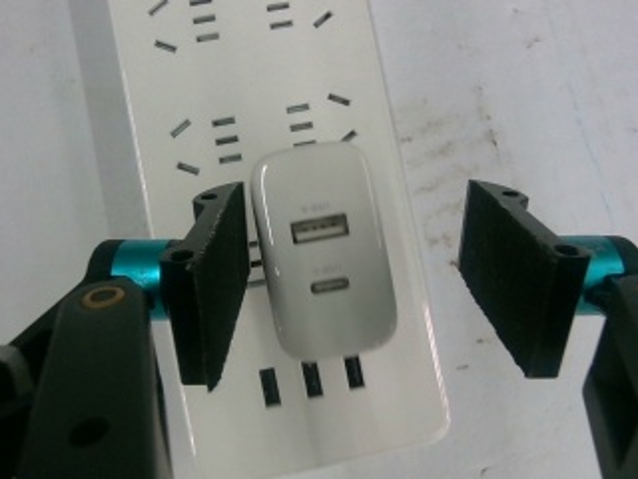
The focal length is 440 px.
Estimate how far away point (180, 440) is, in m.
0.167
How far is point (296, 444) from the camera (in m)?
0.140
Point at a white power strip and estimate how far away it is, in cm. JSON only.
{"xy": [228, 80], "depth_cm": 14.5}
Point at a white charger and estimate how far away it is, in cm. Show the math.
Position in the image: (316, 212)
Endpoints: (302, 146), (343, 353)
Apparent size = sqrt((343 - 302)**2 + (353 - 146)**2) = 211 px
Physical size ~ 6.1 cm
Distance = focal length * physical size / apparent size = 440 * 6.1 / 211 = 12.7 cm
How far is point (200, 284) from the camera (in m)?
0.077
